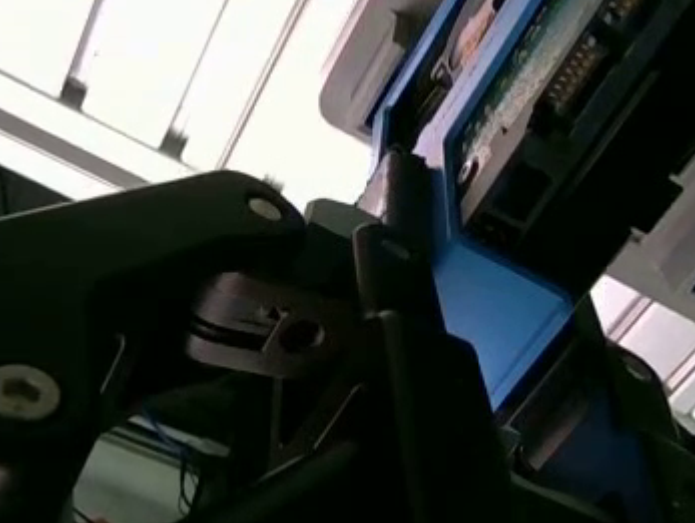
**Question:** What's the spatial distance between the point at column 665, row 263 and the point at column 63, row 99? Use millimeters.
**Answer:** 236 mm

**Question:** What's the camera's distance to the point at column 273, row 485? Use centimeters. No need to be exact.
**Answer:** 8 cm

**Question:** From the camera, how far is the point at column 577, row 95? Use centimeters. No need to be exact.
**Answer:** 12 cm

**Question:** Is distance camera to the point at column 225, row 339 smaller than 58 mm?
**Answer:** No

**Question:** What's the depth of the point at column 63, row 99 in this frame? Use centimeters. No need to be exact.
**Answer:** 30 cm

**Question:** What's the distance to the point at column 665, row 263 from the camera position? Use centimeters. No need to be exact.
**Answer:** 30 cm

